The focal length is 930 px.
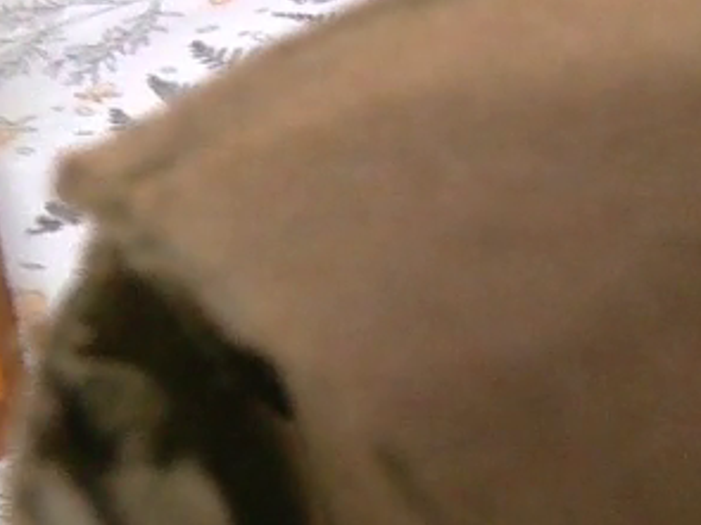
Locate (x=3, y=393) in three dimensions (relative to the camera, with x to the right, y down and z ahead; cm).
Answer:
(-7.5, 2.9, 21.5)

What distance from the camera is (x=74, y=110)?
31.4cm

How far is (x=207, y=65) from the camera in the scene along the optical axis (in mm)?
314

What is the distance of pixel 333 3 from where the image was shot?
1.056ft

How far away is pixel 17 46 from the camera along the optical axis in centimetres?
34.9

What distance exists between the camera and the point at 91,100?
0.315m

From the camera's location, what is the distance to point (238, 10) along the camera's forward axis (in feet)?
1.091

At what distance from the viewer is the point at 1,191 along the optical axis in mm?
293

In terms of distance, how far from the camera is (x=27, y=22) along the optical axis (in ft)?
1.179

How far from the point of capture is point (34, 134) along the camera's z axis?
1.014ft

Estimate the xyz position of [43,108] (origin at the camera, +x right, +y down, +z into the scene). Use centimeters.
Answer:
(-9.8, -5.0, 31.9)
